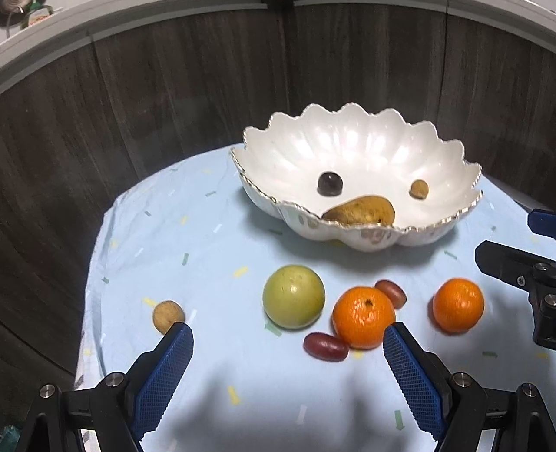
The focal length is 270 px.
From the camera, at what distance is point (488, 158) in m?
0.397

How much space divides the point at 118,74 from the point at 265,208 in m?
0.350

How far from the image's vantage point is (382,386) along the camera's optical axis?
5.94 inches

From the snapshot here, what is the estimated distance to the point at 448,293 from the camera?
0.550 ft

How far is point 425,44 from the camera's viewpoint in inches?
14.07

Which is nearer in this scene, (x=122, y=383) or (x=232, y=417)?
(x=122, y=383)

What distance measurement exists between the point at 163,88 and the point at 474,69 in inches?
21.92

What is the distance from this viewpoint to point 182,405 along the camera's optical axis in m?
0.151

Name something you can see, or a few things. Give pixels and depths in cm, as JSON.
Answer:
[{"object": "dark grape", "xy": [330, 183], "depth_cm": 29.3}, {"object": "green apple", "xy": [293, 290], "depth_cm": 17.8}, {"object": "white scalloped bowl", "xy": [443, 166], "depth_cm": 29.1}, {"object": "small brown fruit", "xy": [419, 188], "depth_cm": 28.0}, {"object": "mango", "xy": [361, 211], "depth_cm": 21.8}]

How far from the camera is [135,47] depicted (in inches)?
12.72

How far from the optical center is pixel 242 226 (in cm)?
29.0

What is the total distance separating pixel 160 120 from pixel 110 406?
478mm

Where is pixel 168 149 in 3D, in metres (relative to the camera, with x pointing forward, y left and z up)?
(0.466, 0.208, 0.149)

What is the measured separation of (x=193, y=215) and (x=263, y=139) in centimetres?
13.2

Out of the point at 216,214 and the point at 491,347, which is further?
the point at 216,214

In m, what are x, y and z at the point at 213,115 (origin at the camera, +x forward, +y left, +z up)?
(0.513, 0.134, 0.231)

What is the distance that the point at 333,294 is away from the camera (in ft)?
0.706

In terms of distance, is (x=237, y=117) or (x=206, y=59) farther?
(x=237, y=117)
